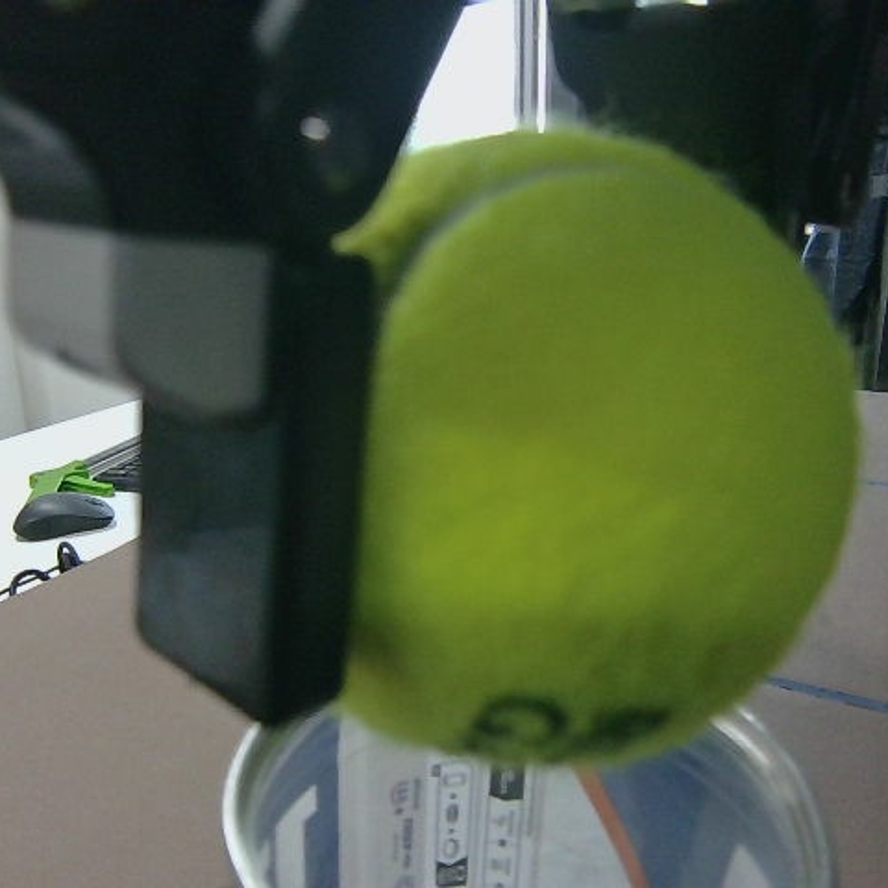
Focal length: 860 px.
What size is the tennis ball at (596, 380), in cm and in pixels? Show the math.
Physical span ≈ 8.1 cm
Edges: (595, 133), (598, 761)
Span in the image = √((598 − 595)² + (761 − 133)²) = 628 px
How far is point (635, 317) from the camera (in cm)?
9.9
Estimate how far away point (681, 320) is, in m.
0.101
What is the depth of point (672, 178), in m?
0.105
